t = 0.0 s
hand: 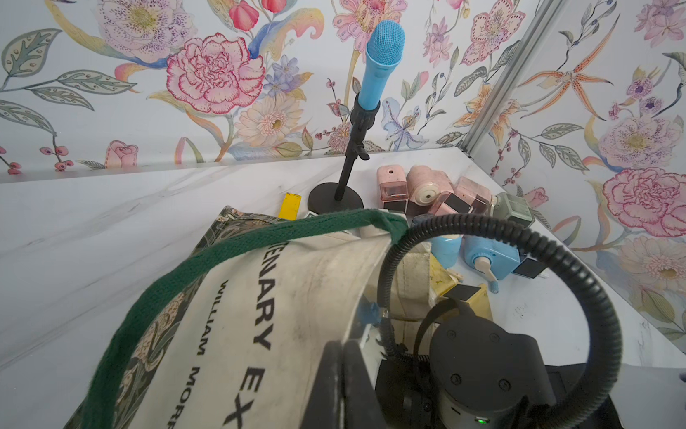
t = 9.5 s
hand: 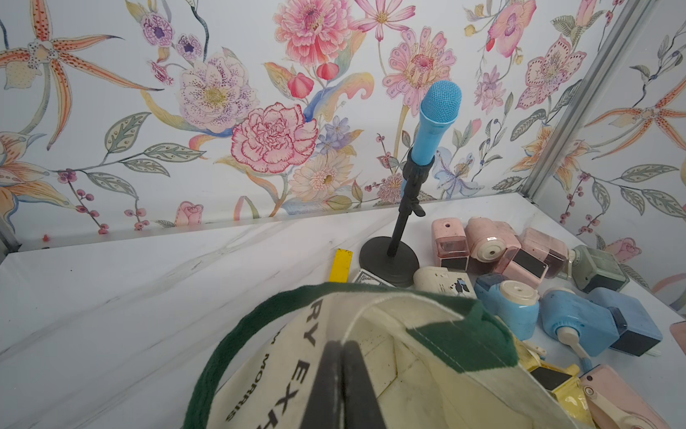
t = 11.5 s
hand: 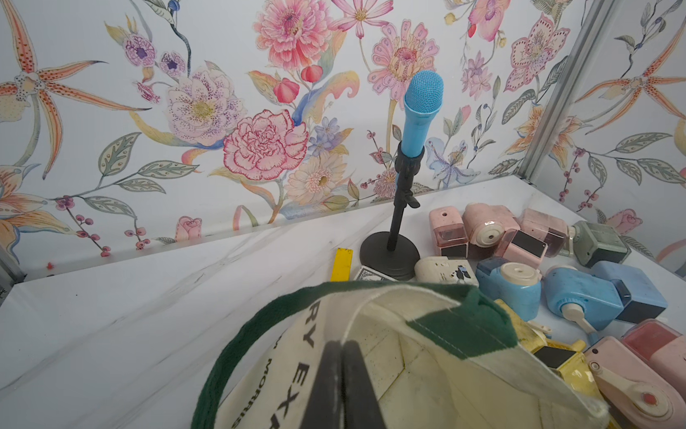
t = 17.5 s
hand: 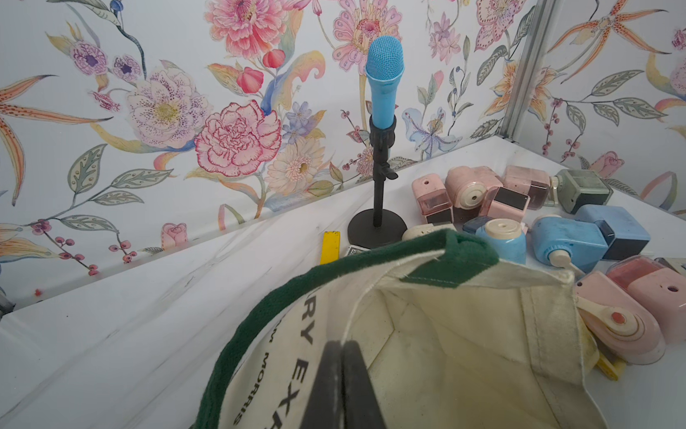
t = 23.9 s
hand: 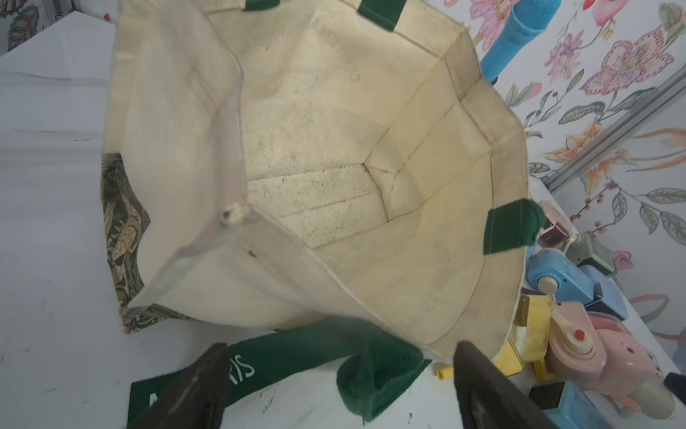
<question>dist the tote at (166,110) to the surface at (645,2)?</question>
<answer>About 0.826 m</answer>
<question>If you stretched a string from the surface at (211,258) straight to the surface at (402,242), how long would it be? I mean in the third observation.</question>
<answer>About 0.345 m</answer>
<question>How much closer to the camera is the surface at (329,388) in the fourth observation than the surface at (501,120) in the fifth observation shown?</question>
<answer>0.161 m</answer>
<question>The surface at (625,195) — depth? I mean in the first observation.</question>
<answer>About 0.602 m</answer>
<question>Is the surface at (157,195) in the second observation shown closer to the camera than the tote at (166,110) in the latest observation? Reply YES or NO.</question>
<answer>NO</answer>
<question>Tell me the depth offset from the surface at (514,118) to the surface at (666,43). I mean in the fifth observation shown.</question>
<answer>About 0.338 m</answer>
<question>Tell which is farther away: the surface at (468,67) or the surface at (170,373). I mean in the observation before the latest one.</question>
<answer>The surface at (468,67)</answer>
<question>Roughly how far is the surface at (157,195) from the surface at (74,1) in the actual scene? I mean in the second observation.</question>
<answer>About 0.270 m</answer>
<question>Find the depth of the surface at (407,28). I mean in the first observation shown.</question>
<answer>About 0.552 m</answer>
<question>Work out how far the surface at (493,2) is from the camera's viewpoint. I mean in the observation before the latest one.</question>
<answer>About 0.588 m</answer>
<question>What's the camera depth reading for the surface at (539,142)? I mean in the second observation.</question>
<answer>About 0.743 m</answer>
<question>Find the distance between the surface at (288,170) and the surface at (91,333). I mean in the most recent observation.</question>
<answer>About 0.237 m</answer>
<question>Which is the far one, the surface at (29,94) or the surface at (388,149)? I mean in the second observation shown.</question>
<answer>The surface at (388,149)</answer>
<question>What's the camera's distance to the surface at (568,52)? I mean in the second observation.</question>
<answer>About 0.602 m</answer>
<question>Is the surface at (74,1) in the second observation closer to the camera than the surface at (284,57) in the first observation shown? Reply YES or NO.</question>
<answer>YES</answer>
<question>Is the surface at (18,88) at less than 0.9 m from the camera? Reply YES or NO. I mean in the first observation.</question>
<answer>YES</answer>
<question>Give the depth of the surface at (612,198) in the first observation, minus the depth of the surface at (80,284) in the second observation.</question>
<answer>0.215 m</answer>
